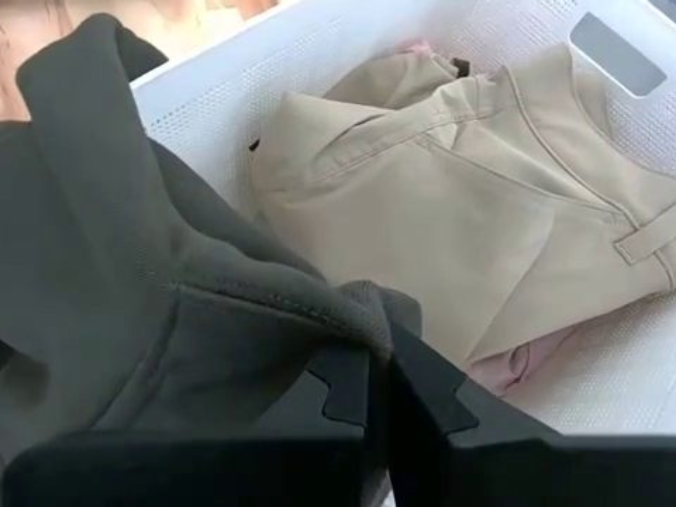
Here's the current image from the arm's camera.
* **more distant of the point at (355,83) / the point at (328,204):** the point at (355,83)
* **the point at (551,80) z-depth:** 33.3 centimeters
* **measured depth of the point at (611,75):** 37.4 centimeters
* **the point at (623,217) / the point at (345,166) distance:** 17.3 centimeters
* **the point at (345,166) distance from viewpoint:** 27.1 centimeters
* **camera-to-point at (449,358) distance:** 28.3 centimeters
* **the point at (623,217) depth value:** 28.1 centimeters
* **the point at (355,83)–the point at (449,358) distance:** 20.1 centimeters
